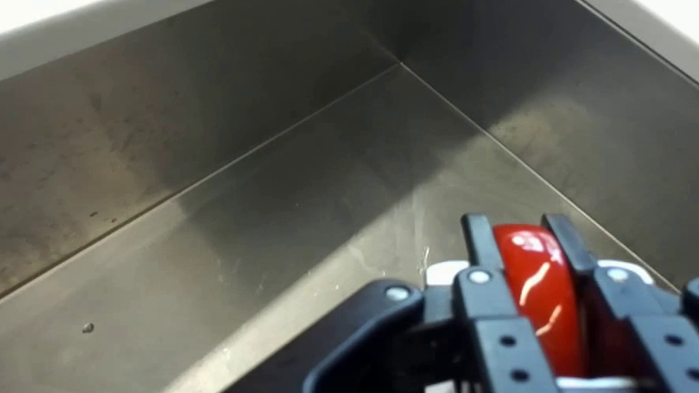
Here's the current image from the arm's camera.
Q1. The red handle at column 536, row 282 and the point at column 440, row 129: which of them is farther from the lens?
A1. point at column 440, row 129

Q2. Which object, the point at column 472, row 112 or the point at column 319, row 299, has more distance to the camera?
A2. point at column 472, row 112

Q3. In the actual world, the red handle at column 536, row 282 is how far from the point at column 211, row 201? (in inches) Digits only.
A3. 11.6

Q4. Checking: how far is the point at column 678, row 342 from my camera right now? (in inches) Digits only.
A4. 3.7

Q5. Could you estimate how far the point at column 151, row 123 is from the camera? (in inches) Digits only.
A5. 13.1

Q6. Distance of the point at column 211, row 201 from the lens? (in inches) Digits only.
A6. 15.5

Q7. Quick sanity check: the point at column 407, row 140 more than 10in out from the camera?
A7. yes

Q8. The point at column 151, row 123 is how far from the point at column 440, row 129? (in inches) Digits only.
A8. 9.1

